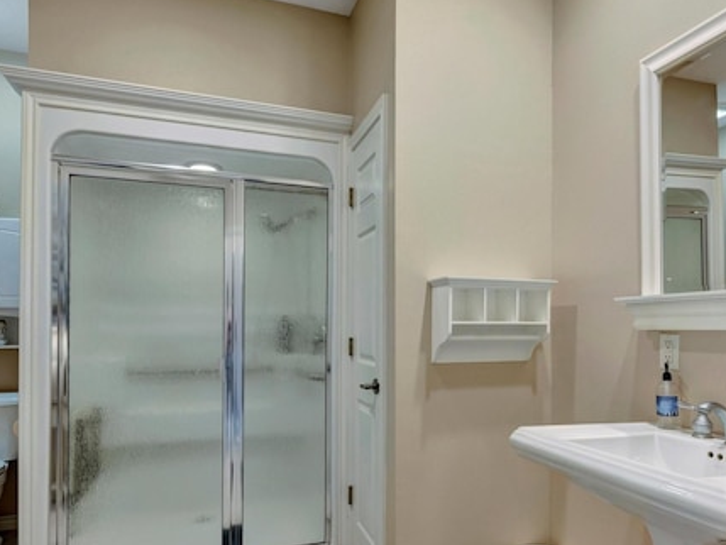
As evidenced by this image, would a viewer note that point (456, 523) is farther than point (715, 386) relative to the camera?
Yes

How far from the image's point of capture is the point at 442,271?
2.02m

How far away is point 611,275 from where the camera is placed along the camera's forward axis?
1834mm

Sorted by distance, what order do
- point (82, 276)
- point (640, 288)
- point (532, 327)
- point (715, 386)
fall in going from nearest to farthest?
point (715, 386)
point (640, 288)
point (532, 327)
point (82, 276)

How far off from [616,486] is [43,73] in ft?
8.54

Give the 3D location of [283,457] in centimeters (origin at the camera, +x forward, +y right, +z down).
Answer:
(255, -40, 96)

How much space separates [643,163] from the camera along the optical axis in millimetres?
1689

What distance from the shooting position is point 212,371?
2507 millimetres

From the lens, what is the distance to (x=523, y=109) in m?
2.20

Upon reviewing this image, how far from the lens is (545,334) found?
199cm

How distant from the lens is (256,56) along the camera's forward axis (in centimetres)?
265

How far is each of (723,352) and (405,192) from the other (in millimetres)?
1204

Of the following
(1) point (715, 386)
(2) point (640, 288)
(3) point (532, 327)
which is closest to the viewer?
(1) point (715, 386)

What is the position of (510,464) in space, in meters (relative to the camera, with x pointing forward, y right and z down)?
(2.03, 0.63, 0.82)

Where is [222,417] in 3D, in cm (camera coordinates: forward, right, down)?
(249, -69, 73)

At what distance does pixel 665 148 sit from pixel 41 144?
8.11 ft

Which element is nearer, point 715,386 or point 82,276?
point 715,386

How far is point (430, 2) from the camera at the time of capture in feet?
6.93

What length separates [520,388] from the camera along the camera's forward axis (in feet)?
6.81

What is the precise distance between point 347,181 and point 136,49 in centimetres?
112

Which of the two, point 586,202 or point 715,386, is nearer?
point 715,386

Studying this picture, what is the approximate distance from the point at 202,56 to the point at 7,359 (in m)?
2.03

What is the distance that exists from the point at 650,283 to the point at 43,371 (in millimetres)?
2441
